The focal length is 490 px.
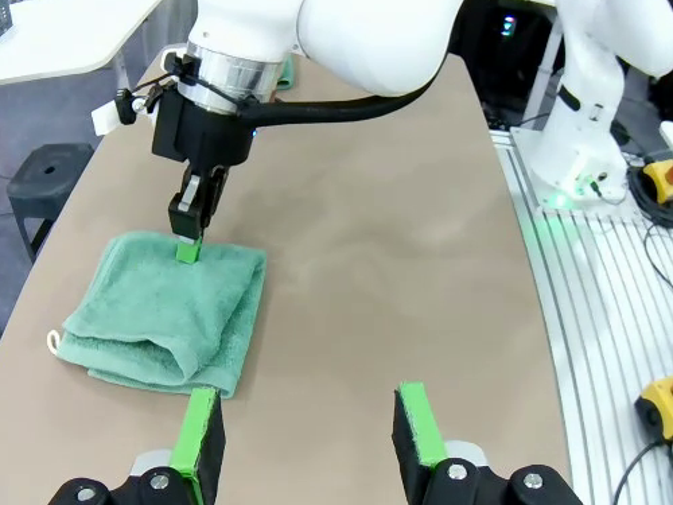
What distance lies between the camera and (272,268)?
20.99 inches

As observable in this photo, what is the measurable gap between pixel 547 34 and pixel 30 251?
2.467m

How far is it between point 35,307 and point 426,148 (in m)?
0.557

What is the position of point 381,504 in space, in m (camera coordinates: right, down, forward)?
(0.040, 0.211, 0.374)

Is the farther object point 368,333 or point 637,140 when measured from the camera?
point 637,140

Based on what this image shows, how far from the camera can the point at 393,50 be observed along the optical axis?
0.343m

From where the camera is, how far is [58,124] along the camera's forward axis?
2.200 meters

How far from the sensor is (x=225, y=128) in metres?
0.411

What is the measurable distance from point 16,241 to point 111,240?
1.523 metres

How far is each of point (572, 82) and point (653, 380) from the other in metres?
0.497

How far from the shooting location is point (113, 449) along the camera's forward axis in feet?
1.268

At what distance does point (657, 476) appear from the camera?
0.514 m

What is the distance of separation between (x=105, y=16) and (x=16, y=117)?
1.711 m

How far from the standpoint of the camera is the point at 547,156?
0.845 metres

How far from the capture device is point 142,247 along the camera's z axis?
51.7 centimetres

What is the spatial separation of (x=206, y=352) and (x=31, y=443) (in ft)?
0.657

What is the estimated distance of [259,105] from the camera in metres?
0.391

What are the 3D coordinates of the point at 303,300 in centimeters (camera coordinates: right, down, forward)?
(-3.4, 5.0, 50.6)

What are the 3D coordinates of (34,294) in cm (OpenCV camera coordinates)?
(-34.9, 4.5, 49.1)

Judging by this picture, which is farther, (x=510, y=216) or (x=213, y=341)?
(x=510, y=216)

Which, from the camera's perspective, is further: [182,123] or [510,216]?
[510,216]

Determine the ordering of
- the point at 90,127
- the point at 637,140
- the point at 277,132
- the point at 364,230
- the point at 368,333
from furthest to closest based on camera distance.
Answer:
the point at 637,140 → the point at 90,127 → the point at 277,132 → the point at 364,230 → the point at 368,333

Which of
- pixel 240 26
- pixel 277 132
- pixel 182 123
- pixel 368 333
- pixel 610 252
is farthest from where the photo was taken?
pixel 610 252
